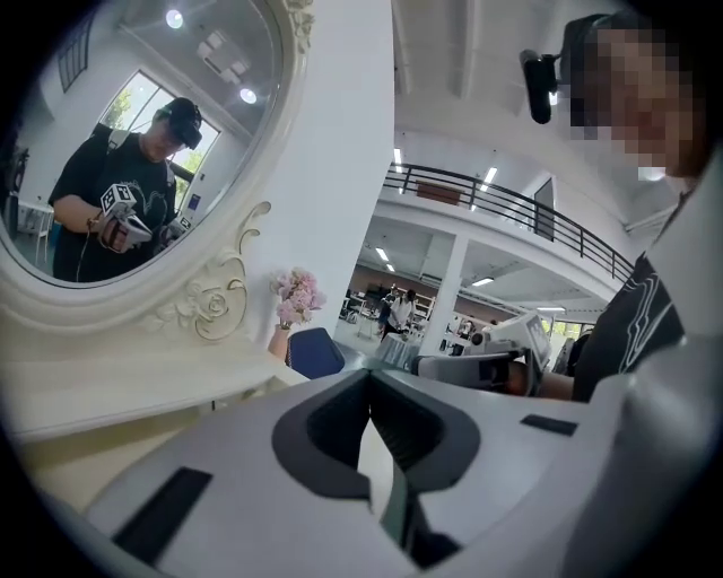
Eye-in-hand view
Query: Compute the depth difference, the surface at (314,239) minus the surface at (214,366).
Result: around 33.7 centimeters
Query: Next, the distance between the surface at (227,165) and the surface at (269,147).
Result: around 8.6 centimeters
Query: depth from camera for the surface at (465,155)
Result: around 329.6 centimeters
